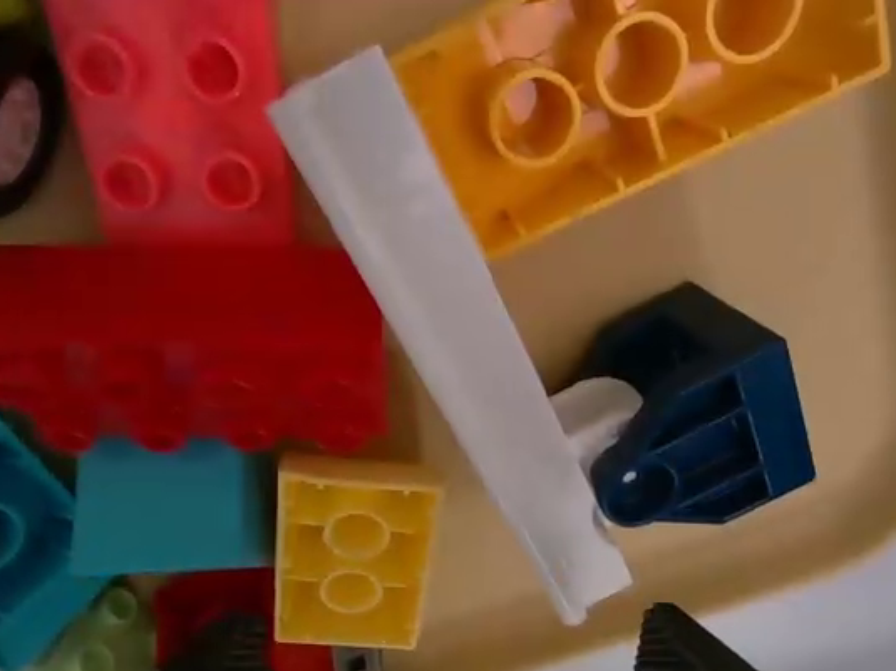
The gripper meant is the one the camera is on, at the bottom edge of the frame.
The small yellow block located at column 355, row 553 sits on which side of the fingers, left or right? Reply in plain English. Left, as far as I can tell.
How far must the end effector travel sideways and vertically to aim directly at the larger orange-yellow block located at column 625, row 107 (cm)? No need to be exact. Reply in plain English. That's 3 cm to the right and 7 cm up.
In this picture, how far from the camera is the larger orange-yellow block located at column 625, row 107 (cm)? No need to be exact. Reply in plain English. It's roughly 10 cm from the lens.
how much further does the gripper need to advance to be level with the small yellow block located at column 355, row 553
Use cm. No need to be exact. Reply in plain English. Roughly 3 cm.
